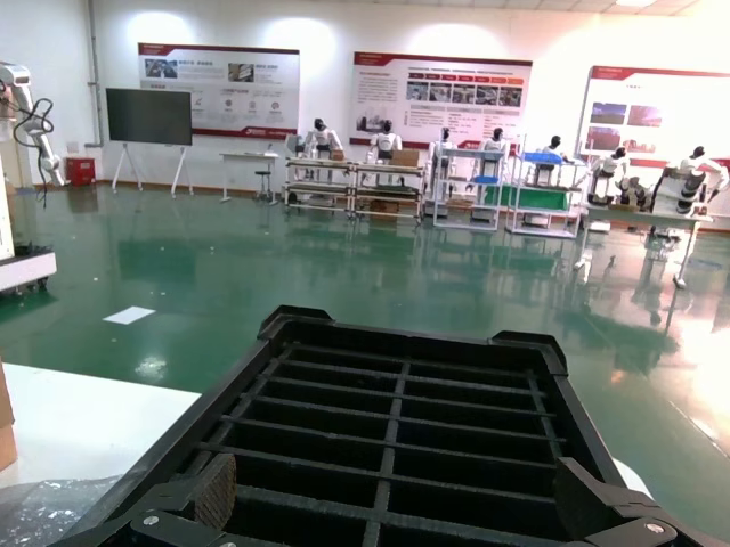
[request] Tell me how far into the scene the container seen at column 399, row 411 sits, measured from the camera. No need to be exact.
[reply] 42 centimetres
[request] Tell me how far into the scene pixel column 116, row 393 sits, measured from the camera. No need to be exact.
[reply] 64 centimetres
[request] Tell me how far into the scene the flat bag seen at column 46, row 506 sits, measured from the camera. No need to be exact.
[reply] 41 centimetres
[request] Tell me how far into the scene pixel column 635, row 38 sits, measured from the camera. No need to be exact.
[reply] 552 centimetres
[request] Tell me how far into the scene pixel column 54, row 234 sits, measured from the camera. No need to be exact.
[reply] 423 centimetres
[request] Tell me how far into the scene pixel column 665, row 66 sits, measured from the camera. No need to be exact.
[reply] 552 centimetres
